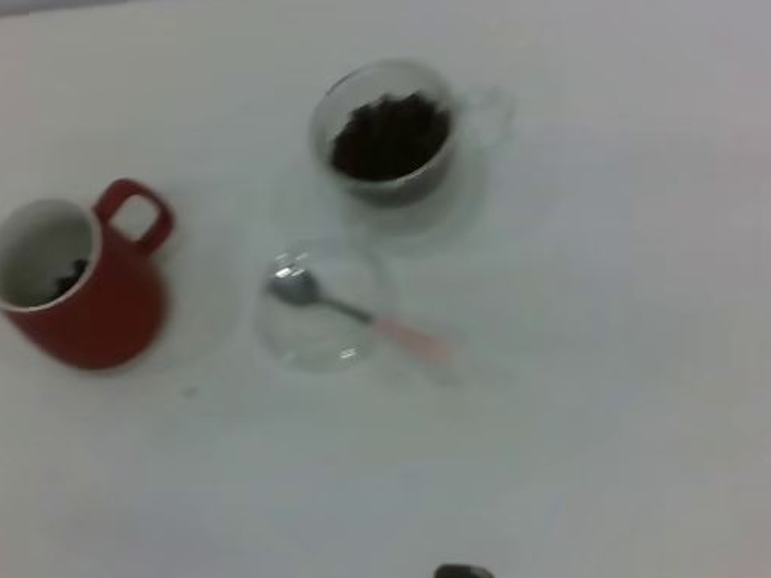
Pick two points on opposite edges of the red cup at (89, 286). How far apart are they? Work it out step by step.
Actual size ≈ 10.6 cm
Edge pixels: (67, 201), (110, 365)
Size in pixels = √((110 − 67)² + (365 − 201)²) = 170 px
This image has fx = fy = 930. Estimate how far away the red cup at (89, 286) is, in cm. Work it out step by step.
Depth = focal length × actual size ÷ size in pixels = 930 × 10.6 ÷ 170 = 58.0 cm
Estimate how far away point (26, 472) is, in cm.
59.3
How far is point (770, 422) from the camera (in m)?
0.482
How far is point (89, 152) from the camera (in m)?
0.681
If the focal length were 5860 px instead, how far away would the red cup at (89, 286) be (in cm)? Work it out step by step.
Depth = focal length × actual size ÷ size in pixels = 5860 × 10.6 ÷ 170 = 365.4 cm
